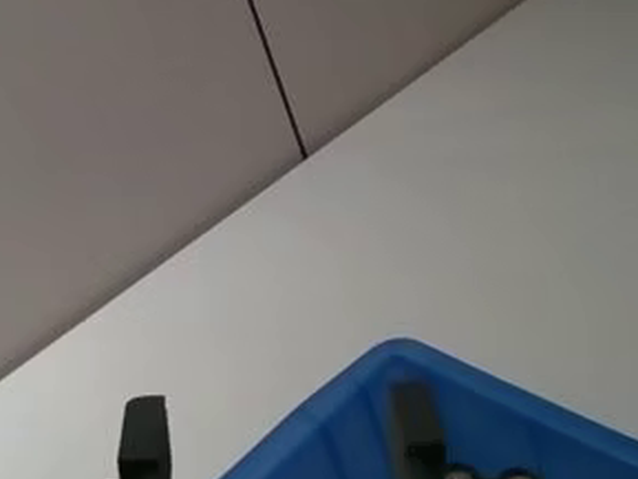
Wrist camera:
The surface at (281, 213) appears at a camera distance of 61.7 cm.
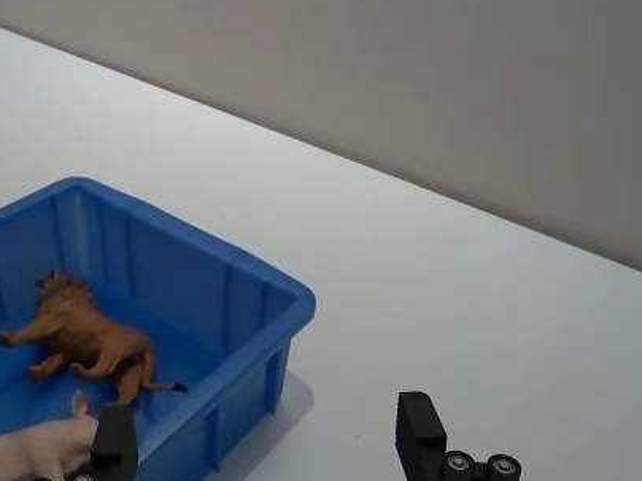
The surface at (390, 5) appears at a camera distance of 51.2 cm.
